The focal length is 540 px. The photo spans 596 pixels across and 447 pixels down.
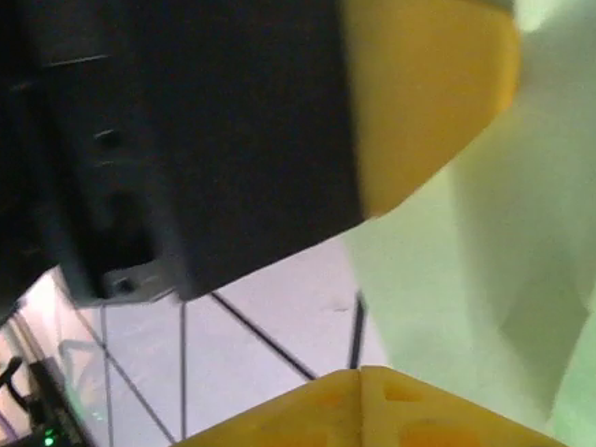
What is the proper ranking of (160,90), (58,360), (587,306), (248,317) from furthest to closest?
(58,360), (248,317), (587,306), (160,90)

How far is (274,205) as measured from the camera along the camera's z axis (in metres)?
0.078

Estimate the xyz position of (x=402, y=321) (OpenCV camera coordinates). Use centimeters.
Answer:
(2.5, 2.4, 13.0)

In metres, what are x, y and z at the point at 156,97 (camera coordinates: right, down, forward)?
(-0.018, -0.016, 0.070)

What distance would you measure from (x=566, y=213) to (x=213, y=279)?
6.2 cm

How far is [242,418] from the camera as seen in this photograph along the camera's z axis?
7.5 cm

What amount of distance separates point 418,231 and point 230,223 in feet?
0.186

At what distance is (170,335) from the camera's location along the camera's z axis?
252mm

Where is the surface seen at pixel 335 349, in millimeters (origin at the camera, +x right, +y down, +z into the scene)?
(11, 35, 154)

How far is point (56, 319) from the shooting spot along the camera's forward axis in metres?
0.428

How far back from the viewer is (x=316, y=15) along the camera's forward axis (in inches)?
2.66

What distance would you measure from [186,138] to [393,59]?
3.0 centimetres

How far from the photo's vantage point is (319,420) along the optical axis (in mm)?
74

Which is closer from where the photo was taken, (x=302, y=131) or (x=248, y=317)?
(x=302, y=131)

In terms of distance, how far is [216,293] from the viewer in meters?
0.207

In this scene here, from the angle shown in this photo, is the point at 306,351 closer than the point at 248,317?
Yes

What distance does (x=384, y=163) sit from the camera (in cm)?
7.7

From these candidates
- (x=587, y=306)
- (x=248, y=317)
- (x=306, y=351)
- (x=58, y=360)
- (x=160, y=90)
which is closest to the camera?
(x=160, y=90)

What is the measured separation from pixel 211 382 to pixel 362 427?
0.166 metres

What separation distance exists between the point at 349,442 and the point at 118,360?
281 mm

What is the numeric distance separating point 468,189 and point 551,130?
0.022 m

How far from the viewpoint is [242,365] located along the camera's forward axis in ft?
0.658

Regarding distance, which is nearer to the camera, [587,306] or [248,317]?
[587,306]
